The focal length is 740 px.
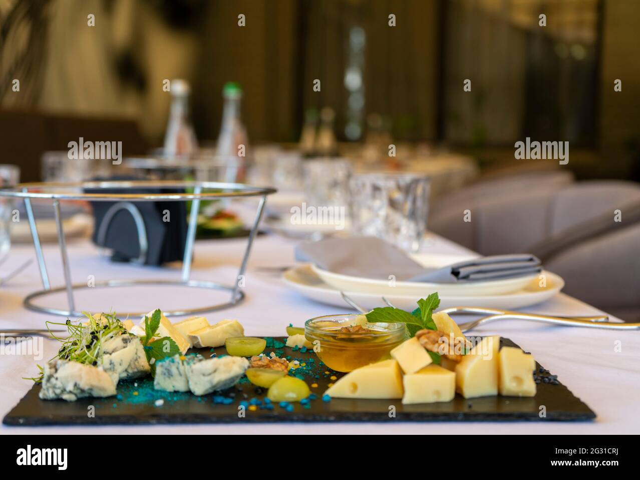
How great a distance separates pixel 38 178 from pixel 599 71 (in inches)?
277

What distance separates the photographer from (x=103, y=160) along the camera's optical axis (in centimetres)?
247

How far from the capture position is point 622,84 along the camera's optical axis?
8.36 m

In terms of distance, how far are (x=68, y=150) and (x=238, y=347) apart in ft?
10.6

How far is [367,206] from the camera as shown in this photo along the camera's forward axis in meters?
1.32

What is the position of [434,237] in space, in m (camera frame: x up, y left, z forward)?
(0.01, -0.24, 1.58)

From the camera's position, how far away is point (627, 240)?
1.75m

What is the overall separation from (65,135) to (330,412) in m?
3.45

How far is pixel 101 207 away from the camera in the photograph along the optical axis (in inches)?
49.8

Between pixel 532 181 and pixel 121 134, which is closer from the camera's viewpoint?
pixel 532 181

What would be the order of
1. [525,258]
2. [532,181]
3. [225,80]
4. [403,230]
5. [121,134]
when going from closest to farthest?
[525,258] → [403,230] → [532,181] → [121,134] → [225,80]

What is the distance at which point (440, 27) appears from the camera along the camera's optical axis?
923cm

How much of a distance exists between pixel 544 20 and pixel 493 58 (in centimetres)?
72

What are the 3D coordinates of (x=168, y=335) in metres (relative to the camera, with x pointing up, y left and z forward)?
(-0.07, 0.11, 0.56)

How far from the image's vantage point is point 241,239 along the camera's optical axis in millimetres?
1511

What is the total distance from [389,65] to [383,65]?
0.07m

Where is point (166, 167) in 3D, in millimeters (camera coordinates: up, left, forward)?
(148, 314, 1522)

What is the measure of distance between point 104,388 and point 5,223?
0.67 meters

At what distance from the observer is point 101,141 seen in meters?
4.05

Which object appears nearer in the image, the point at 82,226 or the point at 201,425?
the point at 201,425

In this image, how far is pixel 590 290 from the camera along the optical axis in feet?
5.89
